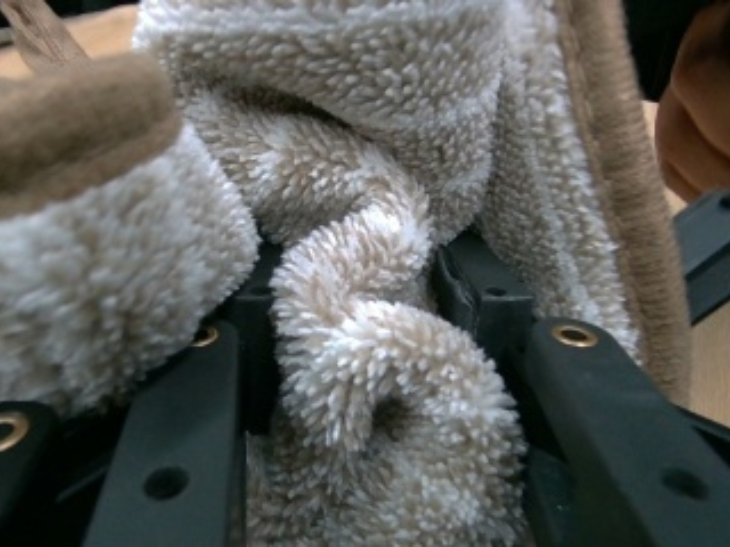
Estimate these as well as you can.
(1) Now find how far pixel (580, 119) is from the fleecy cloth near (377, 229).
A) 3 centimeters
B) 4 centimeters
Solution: B)
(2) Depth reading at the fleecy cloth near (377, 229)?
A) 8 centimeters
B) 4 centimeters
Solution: A)
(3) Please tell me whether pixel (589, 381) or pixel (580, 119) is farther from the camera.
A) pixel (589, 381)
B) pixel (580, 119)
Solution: B)
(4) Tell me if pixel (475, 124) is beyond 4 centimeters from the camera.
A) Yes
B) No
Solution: A)
